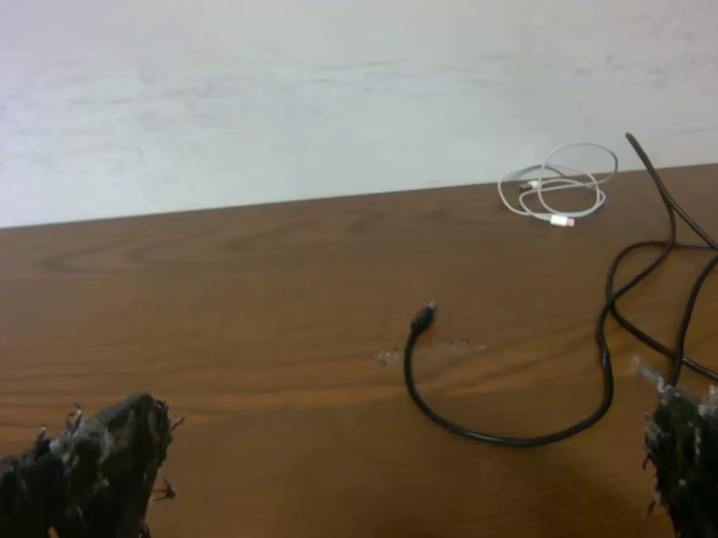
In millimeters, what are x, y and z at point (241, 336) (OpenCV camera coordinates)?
(-93, 55, 400)

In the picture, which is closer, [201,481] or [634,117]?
[201,481]

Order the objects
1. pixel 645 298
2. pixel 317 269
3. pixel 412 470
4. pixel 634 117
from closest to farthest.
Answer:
pixel 412 470, pixel 645 298, pixel 317 269, pixel 634 117

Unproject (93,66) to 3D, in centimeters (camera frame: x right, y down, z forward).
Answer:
(-28.5, -21.9, 54.3)

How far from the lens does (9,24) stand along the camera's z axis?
1.713 ft

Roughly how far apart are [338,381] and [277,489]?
86 mm

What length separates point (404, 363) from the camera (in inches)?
13.84

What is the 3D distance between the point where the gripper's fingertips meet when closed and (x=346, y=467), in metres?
0.207

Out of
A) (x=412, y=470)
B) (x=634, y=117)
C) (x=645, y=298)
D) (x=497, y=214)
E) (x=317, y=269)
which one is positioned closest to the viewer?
(x=412, y=470)

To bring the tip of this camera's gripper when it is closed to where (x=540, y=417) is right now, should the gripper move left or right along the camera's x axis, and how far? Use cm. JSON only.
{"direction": "right", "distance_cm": 10.7}

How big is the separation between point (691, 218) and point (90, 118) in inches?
26.40

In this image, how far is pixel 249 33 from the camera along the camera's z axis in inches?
20.72

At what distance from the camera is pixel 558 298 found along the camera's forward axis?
397 millimetres

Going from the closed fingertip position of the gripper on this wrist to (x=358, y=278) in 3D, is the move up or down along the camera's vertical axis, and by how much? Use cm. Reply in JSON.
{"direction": "up", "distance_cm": 2.5}

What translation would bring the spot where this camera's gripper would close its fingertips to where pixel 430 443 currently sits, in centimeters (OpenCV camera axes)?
(3.6, 7.1, 19.6)

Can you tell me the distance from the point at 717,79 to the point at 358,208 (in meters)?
0.464

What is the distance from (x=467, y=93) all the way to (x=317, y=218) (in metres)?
0.229

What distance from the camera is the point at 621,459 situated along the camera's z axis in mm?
264

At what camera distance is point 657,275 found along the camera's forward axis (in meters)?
0.409

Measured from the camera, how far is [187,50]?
53.5 cm

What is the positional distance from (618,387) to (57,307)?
0.478 metres

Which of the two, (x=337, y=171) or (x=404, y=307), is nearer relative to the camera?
(x=404, y=307)

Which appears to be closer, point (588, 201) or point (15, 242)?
point (588, 201)

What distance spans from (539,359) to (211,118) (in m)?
0.448

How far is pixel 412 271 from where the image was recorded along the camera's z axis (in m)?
0.456

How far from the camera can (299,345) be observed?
38.2 cm

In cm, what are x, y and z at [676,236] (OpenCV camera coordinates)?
(31.8, -3.2, 45.9)
